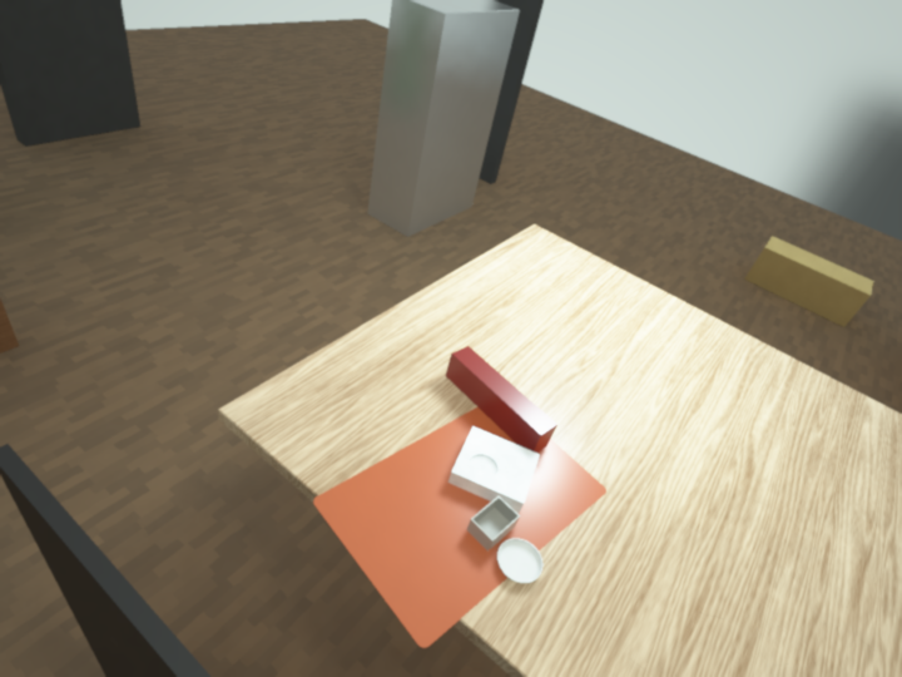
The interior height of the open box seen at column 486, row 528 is 2.8 centimeters.
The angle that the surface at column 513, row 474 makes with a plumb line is 90°.
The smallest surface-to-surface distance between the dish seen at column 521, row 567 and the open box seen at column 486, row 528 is 0.8 centimeters.
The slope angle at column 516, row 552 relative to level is 1°.
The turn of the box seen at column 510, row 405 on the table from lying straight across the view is 48°.
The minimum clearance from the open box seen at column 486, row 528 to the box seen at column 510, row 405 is 13.2 centimeters.
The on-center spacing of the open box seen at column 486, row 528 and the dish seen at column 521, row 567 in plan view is 6.7 centimeters.
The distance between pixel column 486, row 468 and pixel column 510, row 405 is 12.7 centimeters.
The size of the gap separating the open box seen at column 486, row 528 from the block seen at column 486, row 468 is 0.7 centimeters.
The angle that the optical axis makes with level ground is 39°.
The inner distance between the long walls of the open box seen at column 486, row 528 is 4.2 centimeters.
